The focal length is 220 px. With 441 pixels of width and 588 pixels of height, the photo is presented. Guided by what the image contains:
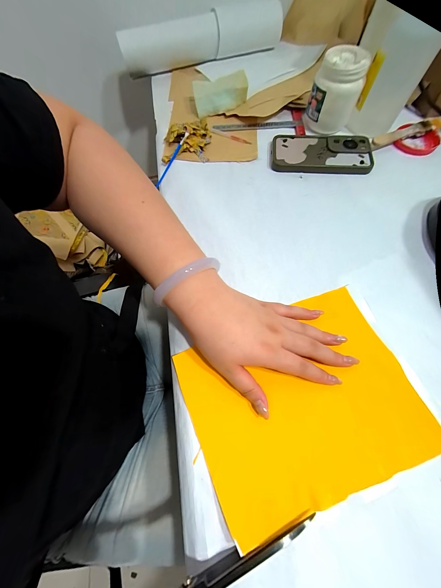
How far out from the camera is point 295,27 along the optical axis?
0.502 meters

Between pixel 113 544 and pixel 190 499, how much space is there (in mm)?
201

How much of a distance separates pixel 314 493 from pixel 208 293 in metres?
0.220

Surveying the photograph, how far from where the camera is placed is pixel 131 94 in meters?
0.572

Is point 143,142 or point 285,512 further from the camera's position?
point 143,142

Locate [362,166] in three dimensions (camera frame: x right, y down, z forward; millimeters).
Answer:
(232, -208, 366)

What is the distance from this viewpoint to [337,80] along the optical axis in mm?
346

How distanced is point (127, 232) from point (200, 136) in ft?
0.986

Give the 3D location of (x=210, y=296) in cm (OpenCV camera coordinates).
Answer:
(-1.0, 0.3, 22.9)

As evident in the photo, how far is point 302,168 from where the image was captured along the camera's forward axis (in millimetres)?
373

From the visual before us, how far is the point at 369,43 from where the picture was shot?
1.212 ft

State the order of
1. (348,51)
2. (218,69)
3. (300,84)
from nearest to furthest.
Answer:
(348,51) → (300,84) → (218,69)

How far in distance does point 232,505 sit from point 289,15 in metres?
0.875

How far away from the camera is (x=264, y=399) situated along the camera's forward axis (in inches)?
9.35

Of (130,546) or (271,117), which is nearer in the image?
(130,546)

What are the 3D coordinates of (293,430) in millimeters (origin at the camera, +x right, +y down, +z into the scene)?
(80, 149, 244)

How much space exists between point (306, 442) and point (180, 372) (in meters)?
0.155

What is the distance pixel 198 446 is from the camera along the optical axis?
0.238 metres

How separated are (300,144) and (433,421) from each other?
0.430 metres

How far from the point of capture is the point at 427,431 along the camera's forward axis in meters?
0.231

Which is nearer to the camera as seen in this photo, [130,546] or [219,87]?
[130,546]

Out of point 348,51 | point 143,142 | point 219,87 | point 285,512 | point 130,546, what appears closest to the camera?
point 285,512

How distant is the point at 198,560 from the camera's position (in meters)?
0.205
